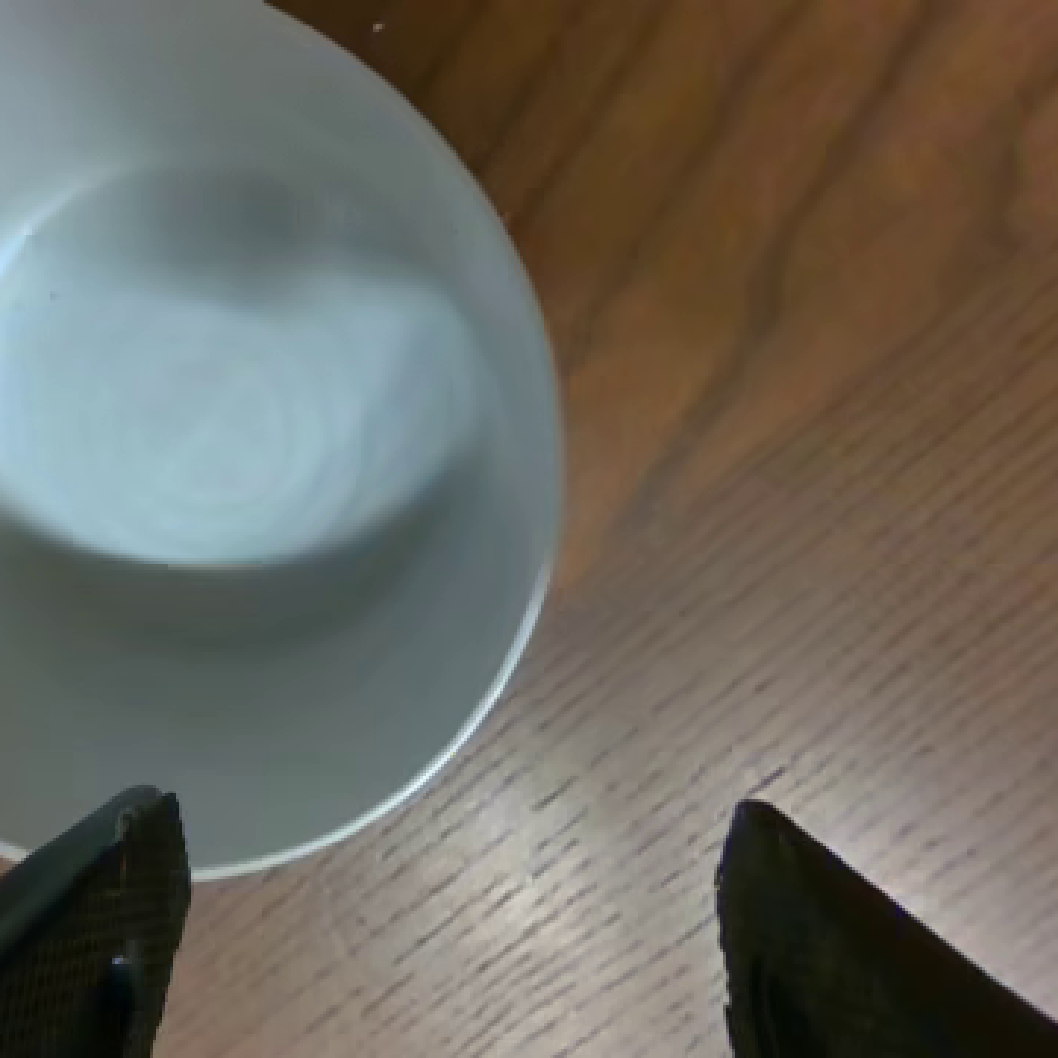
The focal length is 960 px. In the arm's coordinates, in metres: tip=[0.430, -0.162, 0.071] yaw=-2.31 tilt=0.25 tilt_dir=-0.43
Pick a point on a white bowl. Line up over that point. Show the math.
White bowl: at (113, 407)
Going straight down, the gripper lands at: (463, 720)
Gap right in the picture ≈ -0.065 m
Gap up in the picture ≈ 0.040 m
Picture right, in the arm's axes = (cos(yaw), sin(yaw)) = (cos(-2.31), sin(-2.31)) = (-0.674, -0.739)
Picture up, in the arm's axes = (-sin(yaw), cos(yaw)) = (0.739, -0.674)
Move = gap right · picture right + gap up · picture up = -0.065 · (-0.674, -0.739) + 0.040 · (0.739, -0.674) = (0.073, 0.021) m
Goal = tip + move = (0.430, -0.162) + (0.073, 0.021) = (0.503, -0.141) m
Distance to move = √(0.073² + 0.021²) = 0.076 m
Already lined up (within 0.02 m)? 0.076 ≥ 0.02, so no
